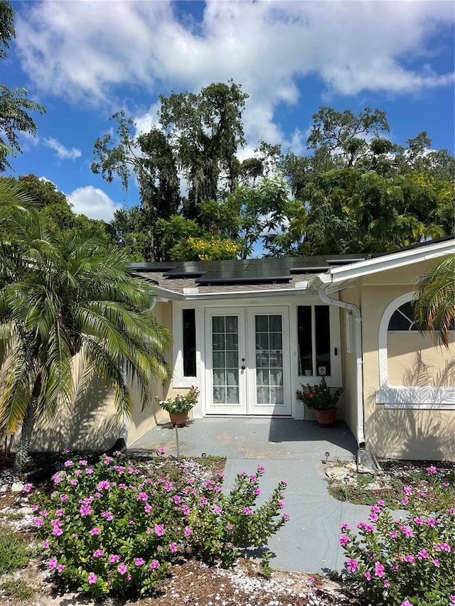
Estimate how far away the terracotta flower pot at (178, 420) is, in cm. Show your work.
Edge pixels: (169, 417), (188, 417)
True span ≈ 38.0 cm
Span in the image = 188 - 169 = 19 px
Focal length ≈ 400 px
Distance = focal length * true span / span in the image = 400 * 38.0 / 19 = 800.0 cm
